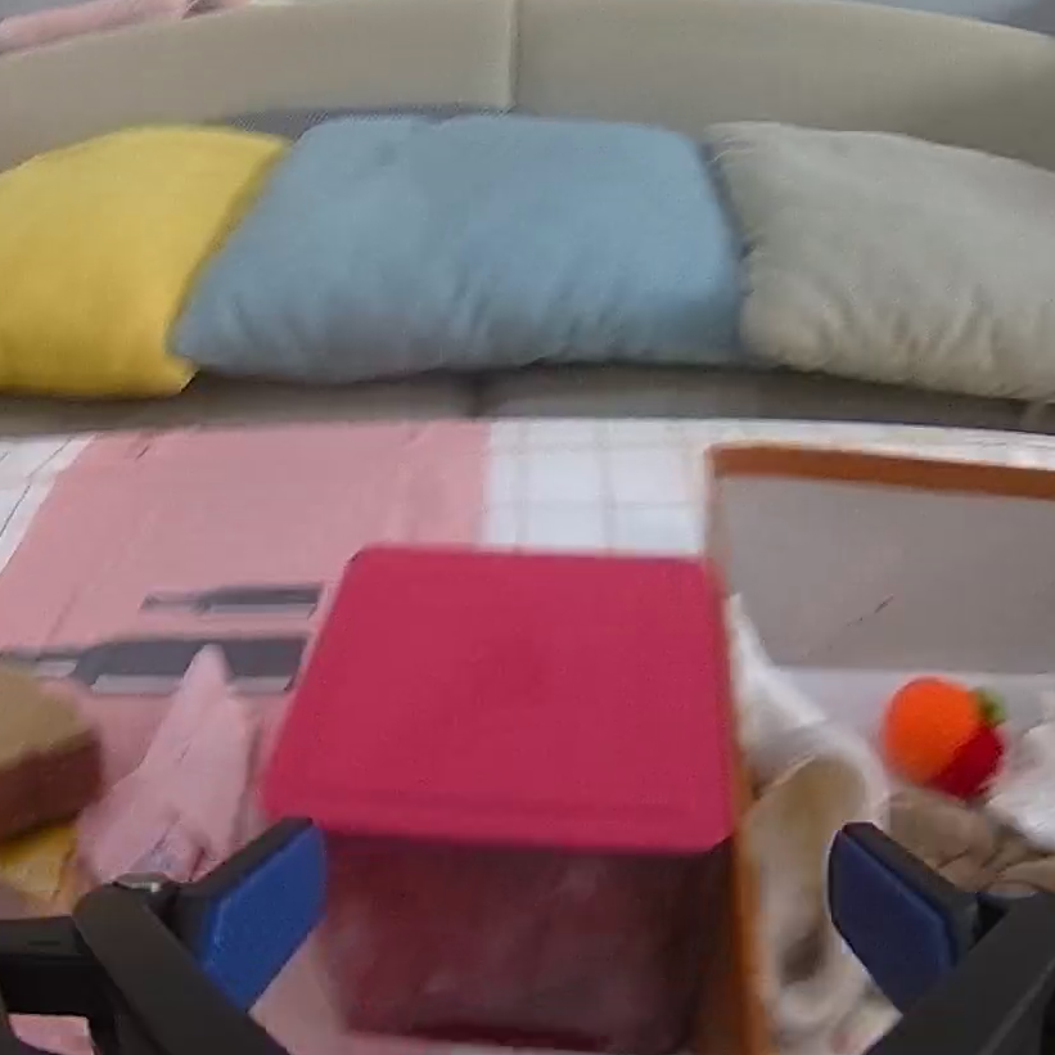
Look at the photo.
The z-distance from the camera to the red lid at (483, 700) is 10 inches.
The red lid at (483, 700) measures 5 inches across.
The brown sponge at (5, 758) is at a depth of 12 inches.
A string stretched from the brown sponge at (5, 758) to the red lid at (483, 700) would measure 7 inches.
